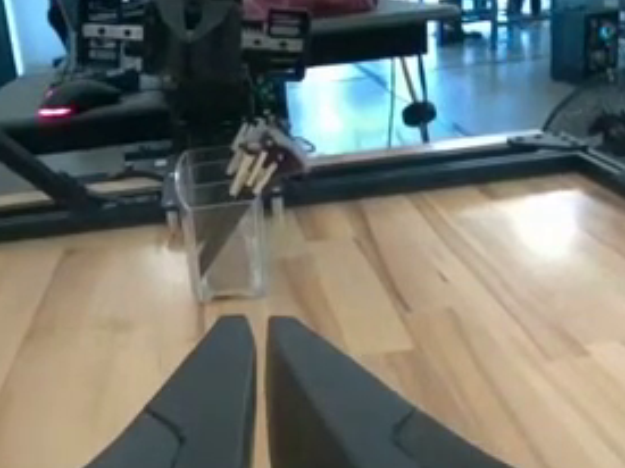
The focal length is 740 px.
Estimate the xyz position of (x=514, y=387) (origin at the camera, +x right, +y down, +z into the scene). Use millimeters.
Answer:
(111, 87, 441)

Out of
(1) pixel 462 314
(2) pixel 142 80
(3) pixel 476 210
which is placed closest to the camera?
(1) pixel 462 314

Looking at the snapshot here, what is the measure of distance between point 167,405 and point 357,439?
0.75 inches

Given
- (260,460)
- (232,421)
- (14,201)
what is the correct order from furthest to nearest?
(14,201), (260,460), (232,421)

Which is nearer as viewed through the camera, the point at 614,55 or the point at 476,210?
the point at 476,210

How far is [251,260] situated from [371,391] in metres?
0.496

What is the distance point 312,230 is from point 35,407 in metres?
0.323

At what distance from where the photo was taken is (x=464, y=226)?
0.679 m

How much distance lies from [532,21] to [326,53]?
3.993 meters

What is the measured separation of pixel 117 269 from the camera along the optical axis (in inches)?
25.20

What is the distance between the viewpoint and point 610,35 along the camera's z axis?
14.701ft

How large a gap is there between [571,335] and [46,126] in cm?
77.9

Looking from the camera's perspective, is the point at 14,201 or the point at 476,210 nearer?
the point at 476,210

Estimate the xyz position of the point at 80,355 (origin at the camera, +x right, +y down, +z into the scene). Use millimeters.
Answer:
(-163, 86, 500)

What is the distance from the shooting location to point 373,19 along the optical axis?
1.085 m

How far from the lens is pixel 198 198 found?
23.74 inches

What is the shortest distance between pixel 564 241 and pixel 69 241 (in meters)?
0.449

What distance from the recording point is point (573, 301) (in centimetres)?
53.5

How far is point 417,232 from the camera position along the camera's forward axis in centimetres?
66.9

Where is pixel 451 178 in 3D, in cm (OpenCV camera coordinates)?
(13.7, -5.7, 78.7)

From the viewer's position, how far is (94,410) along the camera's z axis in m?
0.436

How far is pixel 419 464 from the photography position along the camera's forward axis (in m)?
0.067

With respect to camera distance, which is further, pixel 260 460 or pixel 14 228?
pixel 14 228
